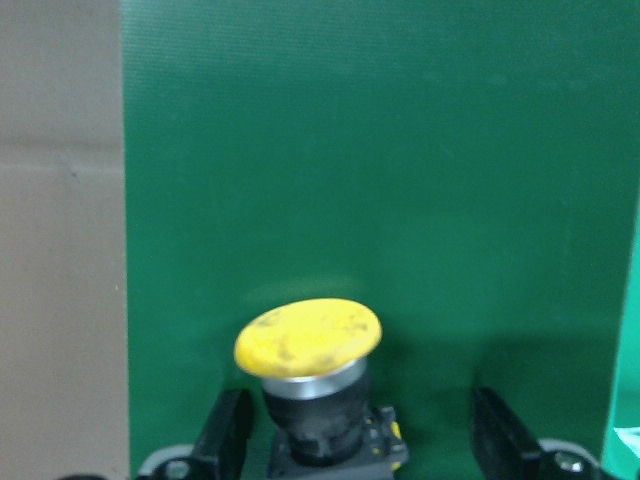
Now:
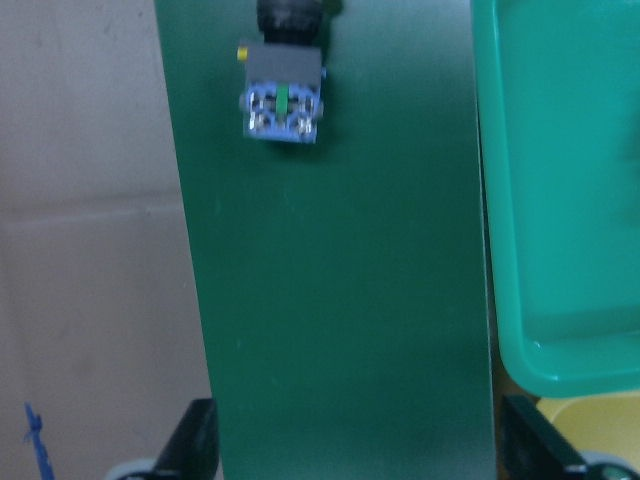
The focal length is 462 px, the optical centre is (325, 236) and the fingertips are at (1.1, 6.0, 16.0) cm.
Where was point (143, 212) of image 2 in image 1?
[67, 172]
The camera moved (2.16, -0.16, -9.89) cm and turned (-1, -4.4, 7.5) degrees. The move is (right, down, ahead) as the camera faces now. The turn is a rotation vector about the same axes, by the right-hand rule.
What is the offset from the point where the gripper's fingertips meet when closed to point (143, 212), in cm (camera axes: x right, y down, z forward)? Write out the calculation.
Match in image 1: (67, 172)
Lens distortion: small
Corrected for the turn = (67, 172) rotated by (1, 4.4, -7.5) degrees = (105, 197)
Shift in x = 105 - 143 = -38 px
Pixels from centre = 105 - 325 = -220 px
Depth = (focal length × move right - pixels from centre × move ahead) / shift = (462 × 2.16 - (-220) × (-9.89)) / (-38) = (997.92 - 2175.8) / (-38) = -1177.88 / (-38) = 31.0 cm
Right of the camera = (x - centre x) × depth / focal length = (143 - 325) × 31.0 / 462 = -12.2 cm
Down from the camera = (y - centre y) × depth / focal length = (212 - 236) × 31.0 / 462 = -1.6 cm
From the fingertips = (right, down, depth) - fingertips = (-12.2, -1.6, 31.0) - (1.1, 6.0, 16.0) = (-13.3, -7.6, 15.0) cm
Is that point where the fingertips would close? no
